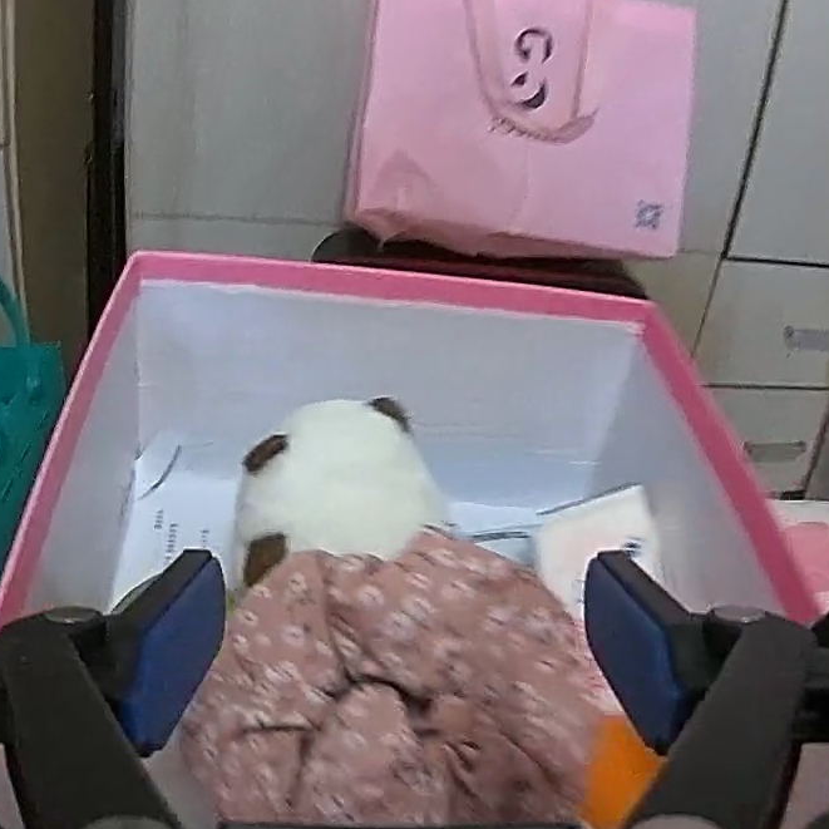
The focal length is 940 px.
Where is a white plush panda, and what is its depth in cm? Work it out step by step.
Pixel: (339, 475)
Edges: (242, 479), (434, 479)
Apparent size = 434 - 242 = 192 px
Physical size ≈ 6.2 cm
Distance from the camera = focal length · physical size / apparent size = 940 · 6.2 / 192 = 30.4 cm
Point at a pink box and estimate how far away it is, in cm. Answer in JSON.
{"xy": [89, 380], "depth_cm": 27.7}
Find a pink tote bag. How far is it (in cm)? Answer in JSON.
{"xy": [522, 117], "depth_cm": 85.8}
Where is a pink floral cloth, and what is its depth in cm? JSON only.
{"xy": [395, 680], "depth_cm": 22.3}
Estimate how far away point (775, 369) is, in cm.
119.6
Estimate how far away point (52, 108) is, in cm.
112.0
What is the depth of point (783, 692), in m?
0.082
